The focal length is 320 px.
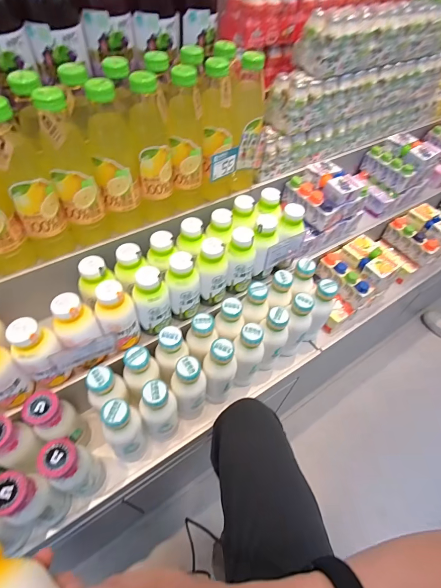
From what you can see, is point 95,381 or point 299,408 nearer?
point 95,381

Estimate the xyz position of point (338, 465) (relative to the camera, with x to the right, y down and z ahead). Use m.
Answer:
(0.458, 0.668, 1.254)

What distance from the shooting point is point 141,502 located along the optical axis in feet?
3.111

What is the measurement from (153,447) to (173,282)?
0.307 metres

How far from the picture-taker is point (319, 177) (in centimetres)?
72.7

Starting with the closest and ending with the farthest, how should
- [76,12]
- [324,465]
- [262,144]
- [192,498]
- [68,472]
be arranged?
[68,472] < [76,12] < [262,144] < [192,498] < [324,465]

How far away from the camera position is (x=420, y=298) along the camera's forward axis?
1.497 metres

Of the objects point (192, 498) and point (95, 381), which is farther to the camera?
point (192, 498)

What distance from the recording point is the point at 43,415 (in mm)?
463

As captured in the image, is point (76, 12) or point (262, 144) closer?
point (76, 12)

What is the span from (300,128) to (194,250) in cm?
36.8

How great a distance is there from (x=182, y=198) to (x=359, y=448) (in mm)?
1204

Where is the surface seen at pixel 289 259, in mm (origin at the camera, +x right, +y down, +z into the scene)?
(151, -77, 711)

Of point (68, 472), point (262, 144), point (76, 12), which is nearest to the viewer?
point (68, 472)

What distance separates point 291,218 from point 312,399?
951 mm

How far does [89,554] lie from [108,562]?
6.0 cm

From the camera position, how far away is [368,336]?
1.419 meters

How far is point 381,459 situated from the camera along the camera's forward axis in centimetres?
130.3

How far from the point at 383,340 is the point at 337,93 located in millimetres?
1098

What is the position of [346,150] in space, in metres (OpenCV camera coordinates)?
(0.334, -0.380, 0.854)

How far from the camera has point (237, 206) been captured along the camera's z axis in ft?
2.124

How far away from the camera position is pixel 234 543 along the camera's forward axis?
0.469 m

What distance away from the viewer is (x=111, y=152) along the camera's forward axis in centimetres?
50.7
